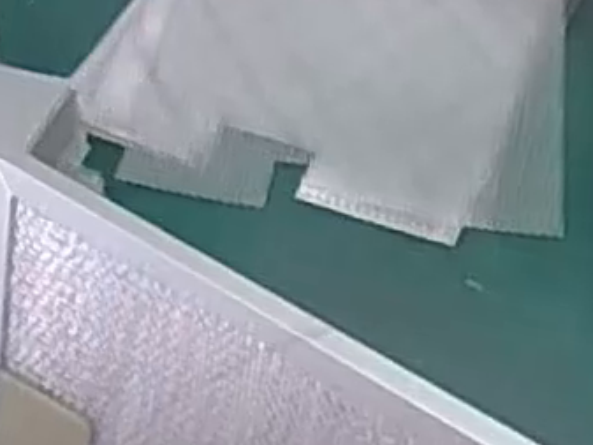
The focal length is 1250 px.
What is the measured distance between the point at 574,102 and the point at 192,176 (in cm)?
23.2

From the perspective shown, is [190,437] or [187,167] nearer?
[190,437]

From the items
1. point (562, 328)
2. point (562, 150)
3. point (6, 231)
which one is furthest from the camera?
point (562, 150)

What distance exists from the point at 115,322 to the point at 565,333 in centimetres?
33.6

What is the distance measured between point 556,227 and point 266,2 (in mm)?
245

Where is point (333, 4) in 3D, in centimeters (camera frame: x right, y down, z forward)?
(2.5, -14.4, 83.1)

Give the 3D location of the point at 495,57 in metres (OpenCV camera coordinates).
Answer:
(0.124, -0.104, 0.801)

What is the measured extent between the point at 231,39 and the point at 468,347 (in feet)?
0.83

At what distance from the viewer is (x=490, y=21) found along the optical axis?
0.82m

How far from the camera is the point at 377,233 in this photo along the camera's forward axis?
711mm

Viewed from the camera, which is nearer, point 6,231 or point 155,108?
point 6,231

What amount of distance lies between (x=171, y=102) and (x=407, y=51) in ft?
0.52

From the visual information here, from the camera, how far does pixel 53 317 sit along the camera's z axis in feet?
1.36

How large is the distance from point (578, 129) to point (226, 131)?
0.20 m

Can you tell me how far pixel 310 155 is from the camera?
738 millimetres

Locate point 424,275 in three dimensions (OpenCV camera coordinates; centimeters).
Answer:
(6.8, 2.8, 69.5)

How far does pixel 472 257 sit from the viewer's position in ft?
2.31

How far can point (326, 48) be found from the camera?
0.80 metres

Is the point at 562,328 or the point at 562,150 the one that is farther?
the point at 562,150

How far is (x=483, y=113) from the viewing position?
0.77 metres

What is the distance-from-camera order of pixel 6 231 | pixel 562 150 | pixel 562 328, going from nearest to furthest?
pixel 6 231, pixel 562 328, pixel 562 150

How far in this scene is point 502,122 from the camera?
76.6cm

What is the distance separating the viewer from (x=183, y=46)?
78.9cm
